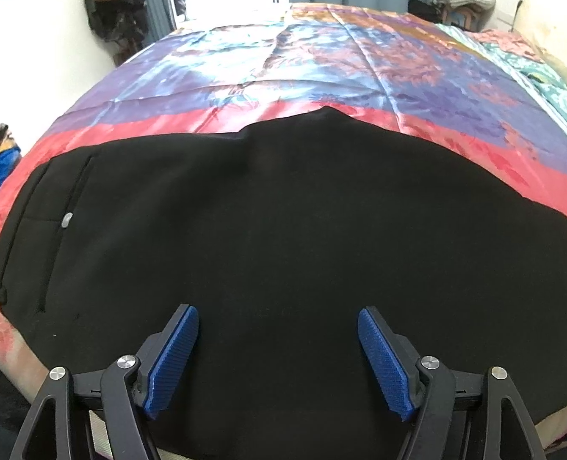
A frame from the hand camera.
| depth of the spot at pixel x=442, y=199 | 15.0 centimetres |
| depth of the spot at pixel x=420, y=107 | 27.6 centimetres |
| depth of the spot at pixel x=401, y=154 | 17.4 centimetres |
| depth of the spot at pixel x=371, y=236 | 13.4 centimetres |
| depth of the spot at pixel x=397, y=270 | 12.2 centimetres |
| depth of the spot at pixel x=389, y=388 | 6.9 centimetres |
